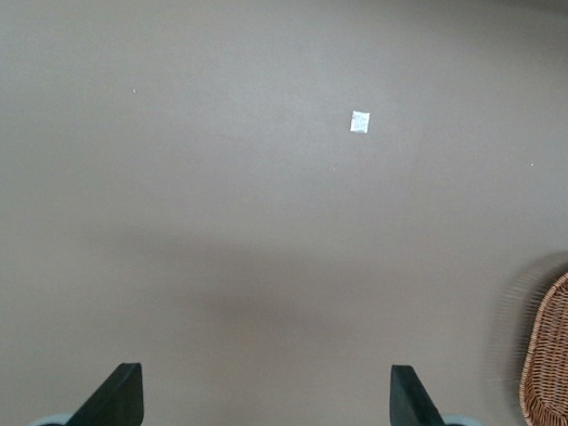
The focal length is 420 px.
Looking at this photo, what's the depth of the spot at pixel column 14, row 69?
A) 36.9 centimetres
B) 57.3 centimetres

B)

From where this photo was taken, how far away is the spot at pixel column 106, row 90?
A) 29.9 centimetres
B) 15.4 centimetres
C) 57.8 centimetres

C)

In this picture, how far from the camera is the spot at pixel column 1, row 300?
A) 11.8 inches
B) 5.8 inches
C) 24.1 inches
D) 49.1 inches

C)

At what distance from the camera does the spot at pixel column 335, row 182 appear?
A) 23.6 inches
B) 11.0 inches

A)

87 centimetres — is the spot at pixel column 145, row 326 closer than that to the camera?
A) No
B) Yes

B)

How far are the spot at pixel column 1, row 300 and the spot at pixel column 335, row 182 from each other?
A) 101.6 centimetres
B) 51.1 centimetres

B)

